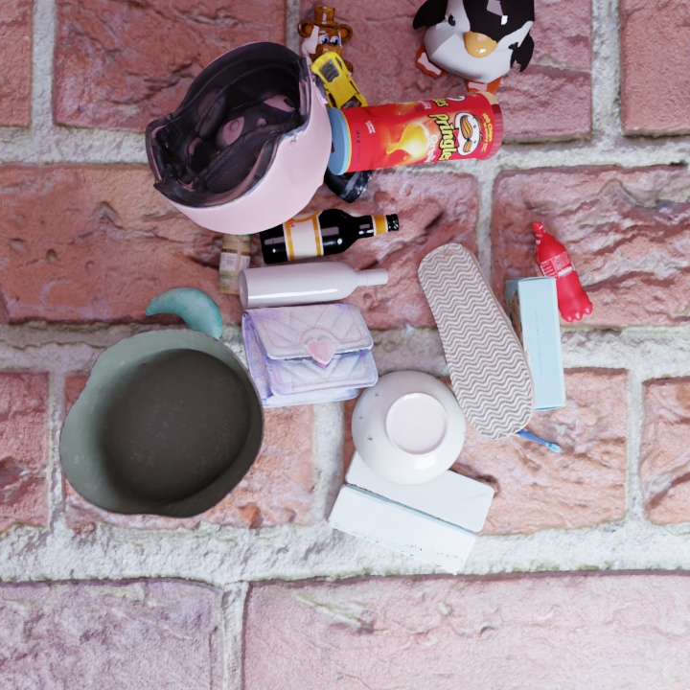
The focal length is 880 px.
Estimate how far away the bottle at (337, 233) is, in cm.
115.1
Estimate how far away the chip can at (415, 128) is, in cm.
110.8
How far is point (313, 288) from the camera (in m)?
1.122
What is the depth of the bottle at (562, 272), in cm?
117.2
